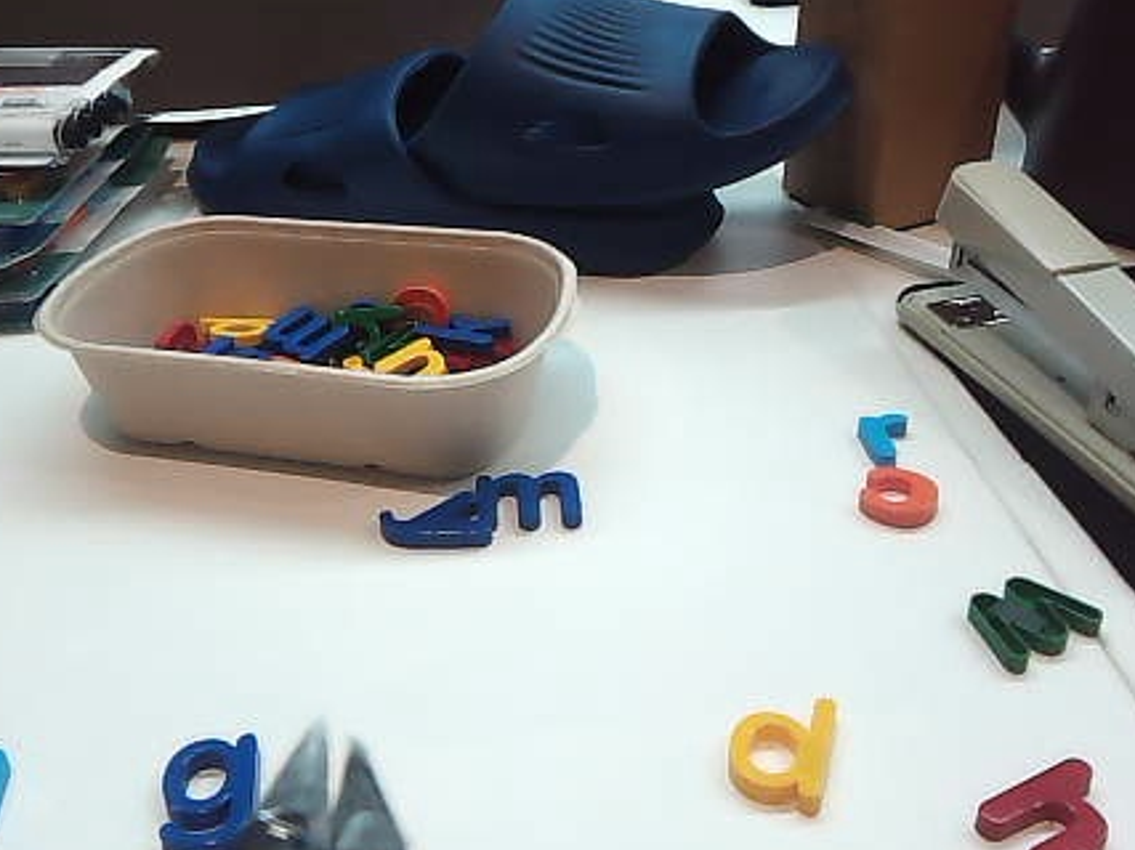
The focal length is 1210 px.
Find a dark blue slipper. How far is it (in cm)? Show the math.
Location: (602, 96)
Endpoints: (464, 69), (787, 155)
Apparent size = sqrt((787 - 464)^2 + (155 - 69)^2) = 334 px
Real size: about 13.9 cm
Distance from the camera = focal length * real size / apparent size = 1210 * 13.9 / 334 = 50.4 cm
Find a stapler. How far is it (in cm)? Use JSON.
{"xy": [1040, 317], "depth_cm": 40.6}
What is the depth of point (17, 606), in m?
0.364
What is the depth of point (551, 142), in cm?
51.1
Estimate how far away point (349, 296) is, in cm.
48.7
